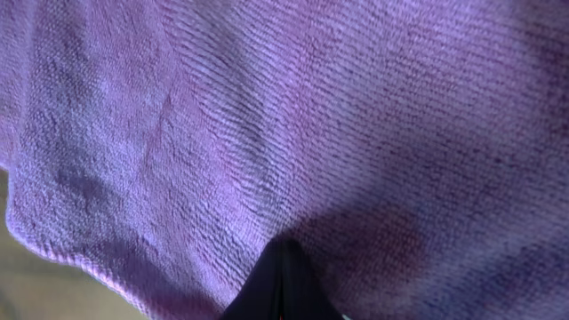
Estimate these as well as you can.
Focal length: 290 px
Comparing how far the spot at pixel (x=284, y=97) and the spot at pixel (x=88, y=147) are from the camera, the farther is the spot at pixel (x=88, y=147).
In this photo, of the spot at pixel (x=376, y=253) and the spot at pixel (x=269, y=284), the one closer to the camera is the spot at pixel (x=269, y=284).
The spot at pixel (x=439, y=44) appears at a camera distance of 3.0 in.
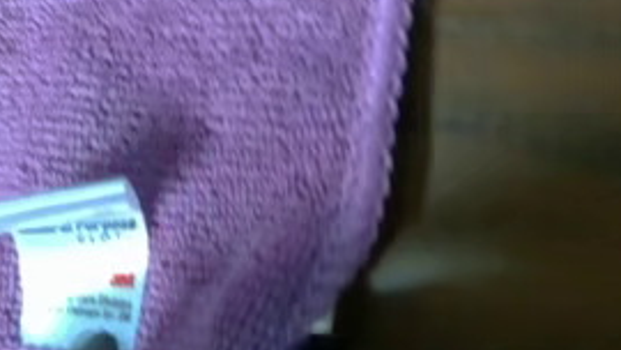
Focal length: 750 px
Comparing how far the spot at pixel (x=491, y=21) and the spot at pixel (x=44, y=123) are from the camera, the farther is the spot at pixel (x=44, y=123).
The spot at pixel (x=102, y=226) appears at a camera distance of 4.2 in.
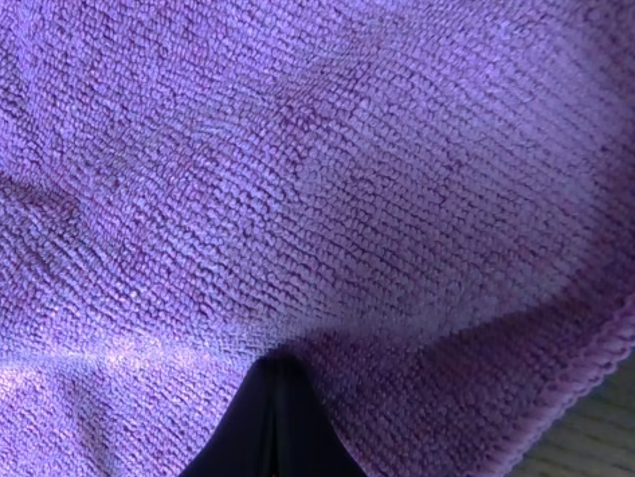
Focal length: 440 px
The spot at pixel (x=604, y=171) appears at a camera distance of 3.3 in.
